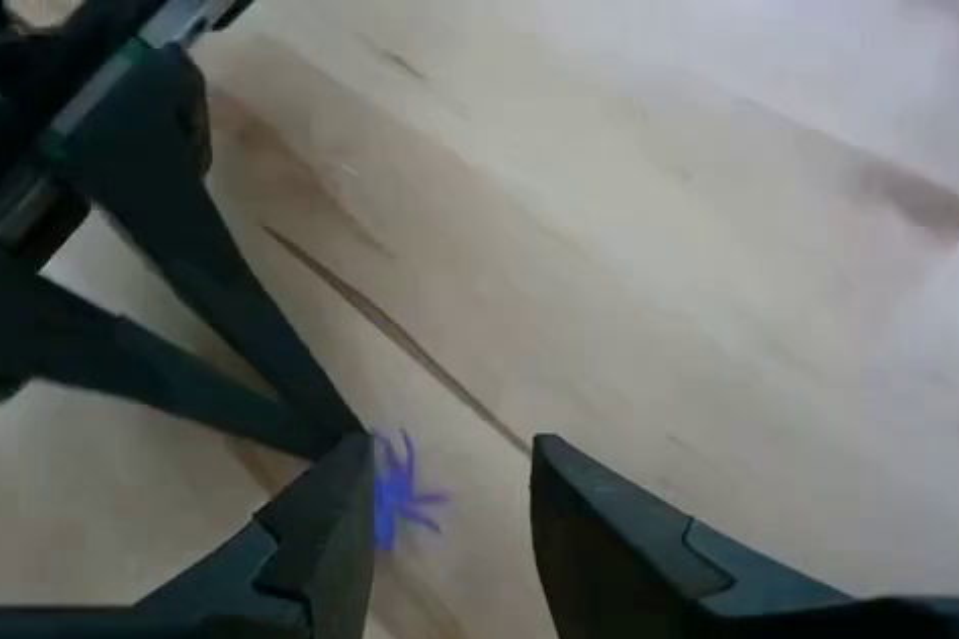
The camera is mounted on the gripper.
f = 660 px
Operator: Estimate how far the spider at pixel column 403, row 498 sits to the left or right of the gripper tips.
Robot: left by 0.010 metres
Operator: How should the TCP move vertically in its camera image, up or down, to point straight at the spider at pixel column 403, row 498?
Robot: down
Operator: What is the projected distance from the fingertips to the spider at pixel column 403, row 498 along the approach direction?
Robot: 0.023 metres
